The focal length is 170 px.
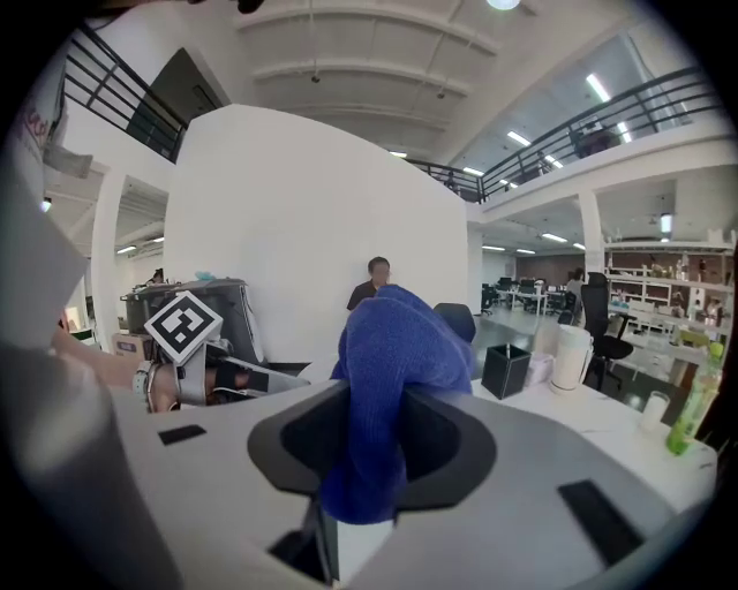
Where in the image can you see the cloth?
(392,369)

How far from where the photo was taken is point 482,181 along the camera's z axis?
3543mm

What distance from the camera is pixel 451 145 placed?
4.205 meters

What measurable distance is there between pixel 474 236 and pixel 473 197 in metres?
1.201

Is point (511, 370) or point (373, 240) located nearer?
point (511, 370)

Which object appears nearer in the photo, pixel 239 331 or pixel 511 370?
pixel 511 370

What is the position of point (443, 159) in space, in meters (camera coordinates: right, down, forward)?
(2.373, -4.653, 4.814)

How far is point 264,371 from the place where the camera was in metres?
0.156

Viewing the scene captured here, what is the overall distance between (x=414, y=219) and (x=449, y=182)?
2980 mm

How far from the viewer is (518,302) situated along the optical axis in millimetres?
5524

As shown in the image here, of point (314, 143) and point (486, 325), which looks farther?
point (486, 325)

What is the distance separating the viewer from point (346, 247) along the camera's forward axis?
168.5 cm

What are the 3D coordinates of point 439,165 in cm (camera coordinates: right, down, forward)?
(151.2, -298.8, 329.6)

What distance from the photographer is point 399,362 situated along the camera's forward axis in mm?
96

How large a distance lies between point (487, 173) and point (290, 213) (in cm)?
468.4

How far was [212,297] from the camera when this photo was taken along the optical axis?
93.4 centimetres

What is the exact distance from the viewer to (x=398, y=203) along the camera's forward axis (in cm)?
175.0

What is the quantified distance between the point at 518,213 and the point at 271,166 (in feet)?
14.101
